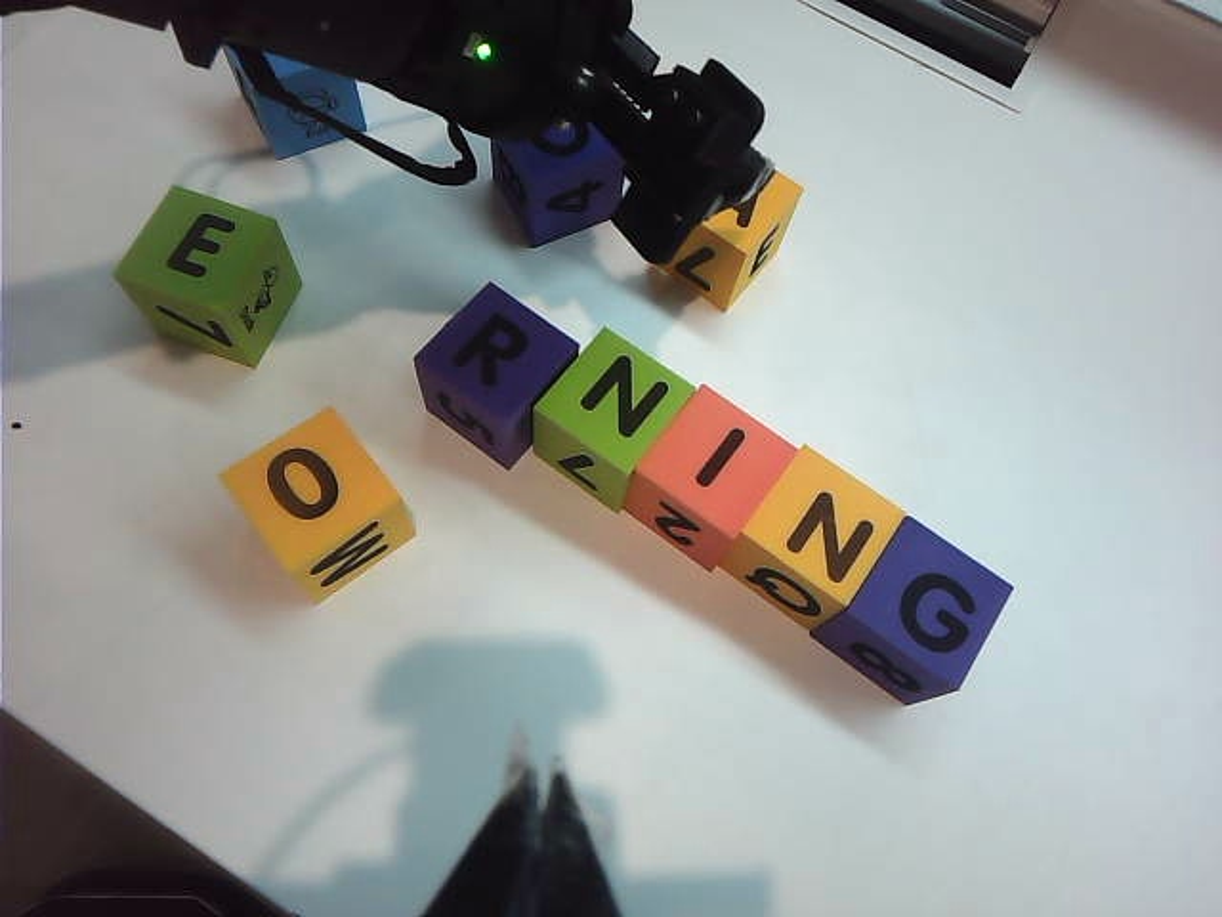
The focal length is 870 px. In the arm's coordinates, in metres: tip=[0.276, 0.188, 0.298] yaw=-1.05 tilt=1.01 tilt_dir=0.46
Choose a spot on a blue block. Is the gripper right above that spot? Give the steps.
Blue block: pixel (308, 100)
Where the gripper would land: (530, 853)
Offset right in the image ≈ -0.133 m
Offset up in the image ≈ 0.332 m
Image right, in the arm's axes = (cos(yaw), sin(yaw)) = (cos(-1.05), sin(-1.05)) = (0.498, -0.867)
Image up, in the arm's axes = (-sin(yaw), cos(yaw)) = (0.867, 0.498)
Move = offset right · image right + offset up · image up = -0.133 · (0.498, -0.867) + 0.332 · (0.867, 0.498) = (0.222, 0.281) m
Target = tip + move = (0.276, 0.188) + (0.222, 0.281) = (0.498, 0.469) m
Length of the move = √(0.222² + 0.281²) = 0.358 m
Lined up (within 0.02 m)? 0.358 ≥ 0.02, so no
